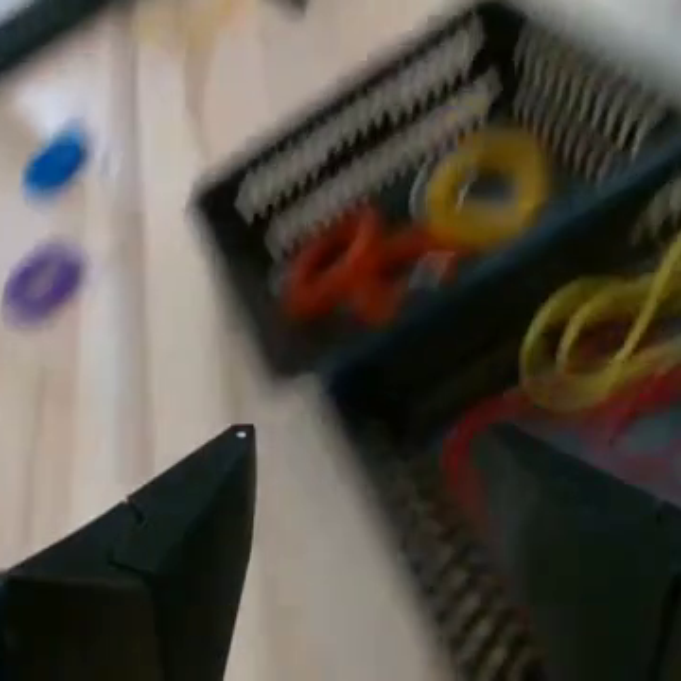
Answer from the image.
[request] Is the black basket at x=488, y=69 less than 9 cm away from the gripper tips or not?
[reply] Nope.
